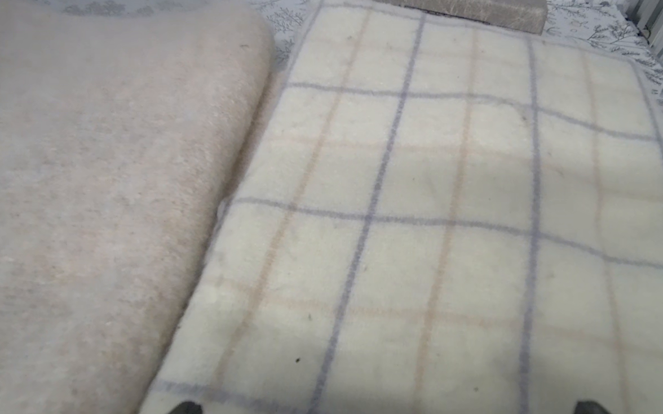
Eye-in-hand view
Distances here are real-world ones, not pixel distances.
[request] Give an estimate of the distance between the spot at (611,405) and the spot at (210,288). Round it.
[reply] approximately 5 inches
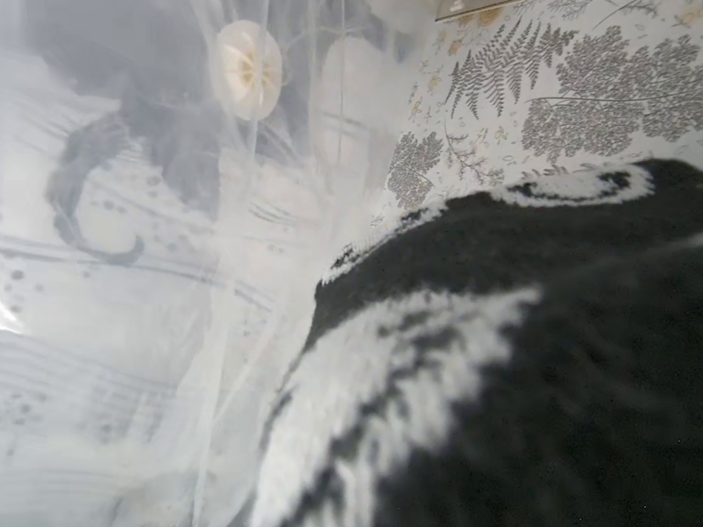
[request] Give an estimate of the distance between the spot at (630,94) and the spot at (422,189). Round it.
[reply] approximately 9 inches
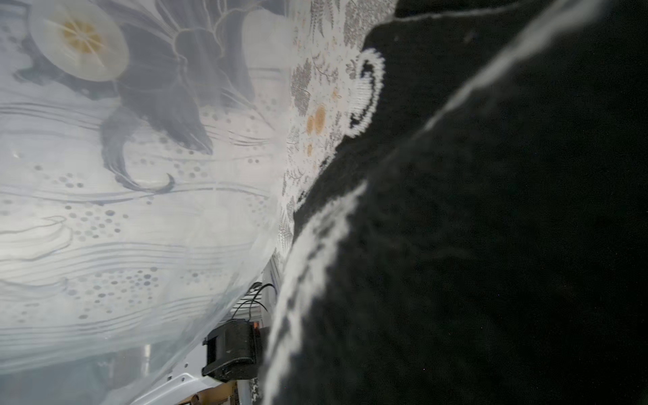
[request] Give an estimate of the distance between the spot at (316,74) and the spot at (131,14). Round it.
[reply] approximately 15 inches
